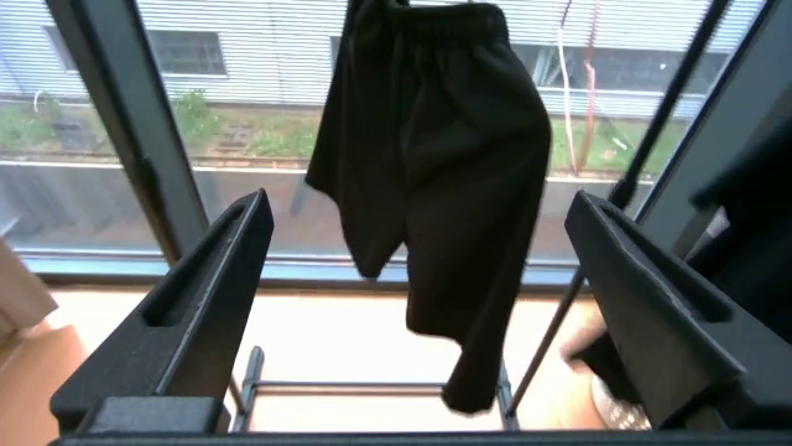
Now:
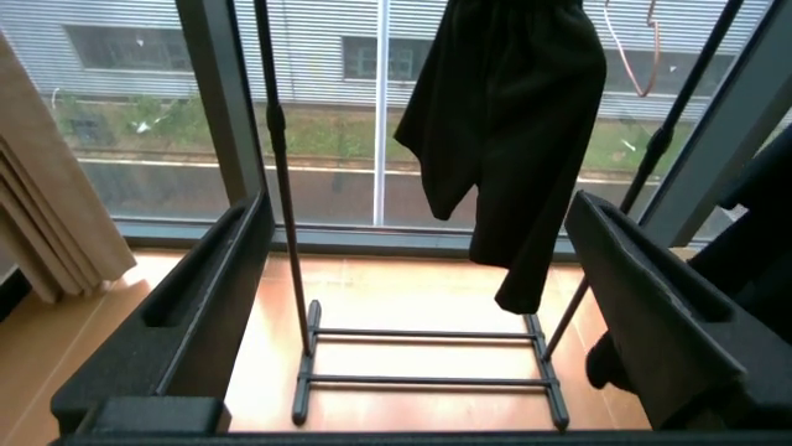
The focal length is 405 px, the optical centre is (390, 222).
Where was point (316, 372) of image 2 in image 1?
[252, 429]
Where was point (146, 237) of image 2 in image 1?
[75, 273]
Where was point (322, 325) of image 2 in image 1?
[263, 376]
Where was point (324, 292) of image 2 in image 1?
[269, 336]
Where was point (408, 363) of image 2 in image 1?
[356, 420]
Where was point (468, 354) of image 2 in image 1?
[424, 408]
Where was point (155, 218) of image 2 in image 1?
[86, 251]
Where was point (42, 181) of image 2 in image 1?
out of view
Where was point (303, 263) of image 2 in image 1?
hidden
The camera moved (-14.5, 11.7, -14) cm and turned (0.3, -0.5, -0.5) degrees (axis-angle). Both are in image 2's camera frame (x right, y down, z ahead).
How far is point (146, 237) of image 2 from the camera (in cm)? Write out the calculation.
Match in image 1: (75, 273)
Lens distortion: small
With the camera's turn undone = (75, 273) rotated by (-0.3, 0.5, 0.5) degrees = (80, 272)
Parallax in x = 80 - 146 = -66 px
Pixels from centre = 80 - 390 = -310 px
Depth = (focal length · move right - pixels from centre · move ahead) / parallax = (405 · (-14.5) - (-310) · (-14)) / (-66) = (-5872.5 - 4340) / (-66) = -10212.5 / (-66) = 154.7 cm
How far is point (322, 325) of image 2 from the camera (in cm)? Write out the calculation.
Match in image 1: (263, 376)
Lens distortion: small
With the camera's turn undone = (263, 376) rotated by (-0.3, 0.5, 0.5) degrees = (265, 377)
Parallax in x = 265 - 322 = -57 px
Pixels from centre = 265 - 390 = -125 px
Depth = (focal length · move right - pixels from centre · move ahead) / parallax = (405 · (-14.5) - (-125) · (-14)) / (-57) = (-5872.5 - 1750) / (-57) = -7622.5 / (-57) = 133.7 cm
